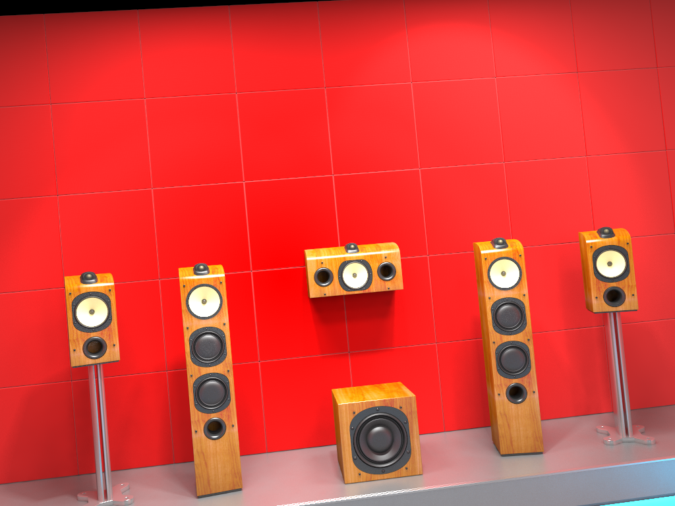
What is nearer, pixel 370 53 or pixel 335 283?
pixel 335 283

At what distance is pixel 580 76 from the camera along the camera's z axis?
3.45 metres

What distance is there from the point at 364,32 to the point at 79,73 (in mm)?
1594

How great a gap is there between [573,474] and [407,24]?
2506 mm

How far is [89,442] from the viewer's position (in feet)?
10.2

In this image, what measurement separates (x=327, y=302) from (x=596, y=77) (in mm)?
2072

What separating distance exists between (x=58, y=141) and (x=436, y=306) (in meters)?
2.27

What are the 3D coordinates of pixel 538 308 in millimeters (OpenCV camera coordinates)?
(1162, 318, 3373)

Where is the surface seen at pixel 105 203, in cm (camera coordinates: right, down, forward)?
(-126, -27, 318)

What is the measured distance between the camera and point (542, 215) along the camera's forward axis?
3.40m

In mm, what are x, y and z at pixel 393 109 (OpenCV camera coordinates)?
(322, -820, 3343)

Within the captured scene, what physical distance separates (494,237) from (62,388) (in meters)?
2.52

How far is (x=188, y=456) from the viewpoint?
3.16m

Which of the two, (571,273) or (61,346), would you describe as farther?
(571,273)

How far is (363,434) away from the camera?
2646mm

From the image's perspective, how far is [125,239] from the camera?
10.4 ft

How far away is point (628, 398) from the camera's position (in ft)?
9.43

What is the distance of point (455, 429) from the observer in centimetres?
330

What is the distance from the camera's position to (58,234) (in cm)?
315

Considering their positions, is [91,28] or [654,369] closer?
[91,28]

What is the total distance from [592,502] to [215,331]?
182 cm
